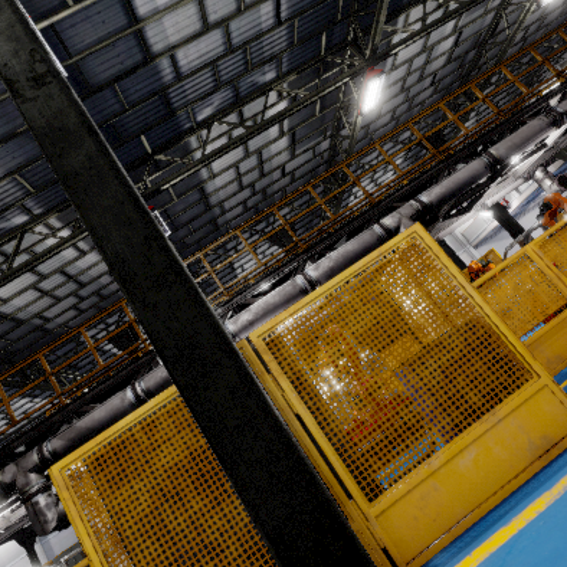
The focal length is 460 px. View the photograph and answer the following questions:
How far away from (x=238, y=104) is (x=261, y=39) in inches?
76.7

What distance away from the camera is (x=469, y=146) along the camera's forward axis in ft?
35.9

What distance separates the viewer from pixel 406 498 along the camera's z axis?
3.89 meters

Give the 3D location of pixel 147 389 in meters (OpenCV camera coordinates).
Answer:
(-2.64, 2.01, 8.99)

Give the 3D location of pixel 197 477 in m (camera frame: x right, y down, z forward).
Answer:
(-0.72, 1.60, 3.95)

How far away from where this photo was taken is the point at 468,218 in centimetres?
1495

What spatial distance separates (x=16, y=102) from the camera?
3490 millimetres

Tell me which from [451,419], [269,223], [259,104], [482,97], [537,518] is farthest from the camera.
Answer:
[269,223]

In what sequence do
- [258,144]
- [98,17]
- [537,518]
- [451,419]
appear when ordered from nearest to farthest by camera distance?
1. [537,518]
2. [451,419]
3. [98,17]
4. [258,144]

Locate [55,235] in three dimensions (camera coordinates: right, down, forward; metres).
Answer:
(-5.84, -1.27, 11.54)

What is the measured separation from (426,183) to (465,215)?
12.1ft

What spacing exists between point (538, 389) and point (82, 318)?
696 inches

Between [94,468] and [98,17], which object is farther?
[98,17]

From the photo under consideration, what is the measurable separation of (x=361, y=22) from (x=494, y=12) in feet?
25.4

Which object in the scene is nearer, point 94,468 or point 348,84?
point 94,468

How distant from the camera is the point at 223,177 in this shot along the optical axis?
51.4ft

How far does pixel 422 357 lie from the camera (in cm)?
419

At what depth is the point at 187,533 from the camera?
12.6ft

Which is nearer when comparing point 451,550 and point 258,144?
point 451,550

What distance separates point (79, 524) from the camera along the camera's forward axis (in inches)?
151

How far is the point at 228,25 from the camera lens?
9.98 metres

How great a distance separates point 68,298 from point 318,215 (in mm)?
13605

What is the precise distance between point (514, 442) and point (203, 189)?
13254mm
